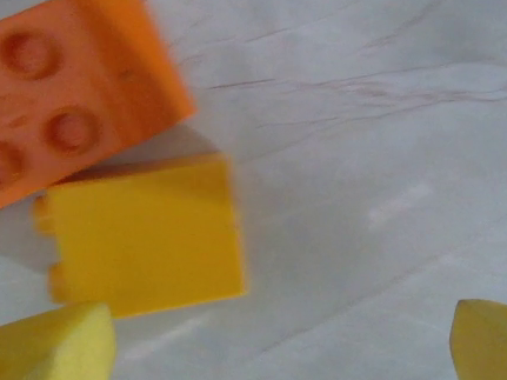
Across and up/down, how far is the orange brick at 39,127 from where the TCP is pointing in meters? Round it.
left: 0.05, up: 0.04

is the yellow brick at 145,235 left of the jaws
yep

